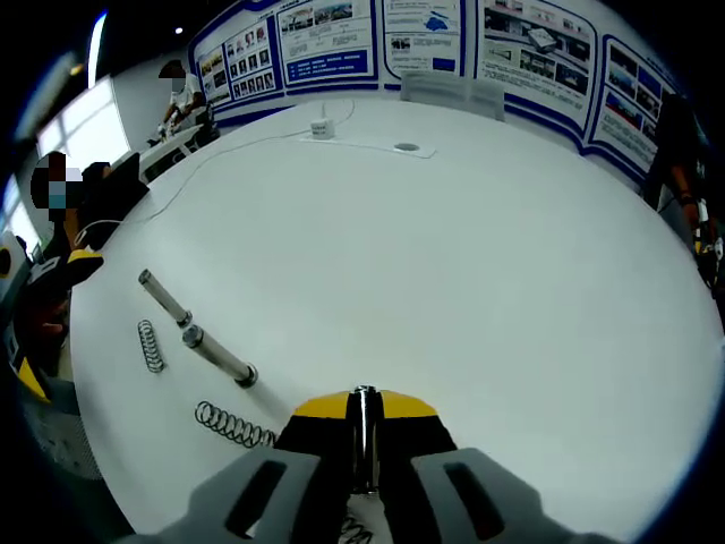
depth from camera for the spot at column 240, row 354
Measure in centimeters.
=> Approx. 13.9 cm.
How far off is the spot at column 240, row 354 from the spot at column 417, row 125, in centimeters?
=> Approx. 56.0 cm.
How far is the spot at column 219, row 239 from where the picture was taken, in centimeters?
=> Approx. 22.0 cm.
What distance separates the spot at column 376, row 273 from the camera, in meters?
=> Approx. 0.178 m.
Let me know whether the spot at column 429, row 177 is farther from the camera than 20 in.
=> No.
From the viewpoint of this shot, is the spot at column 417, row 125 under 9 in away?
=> No.
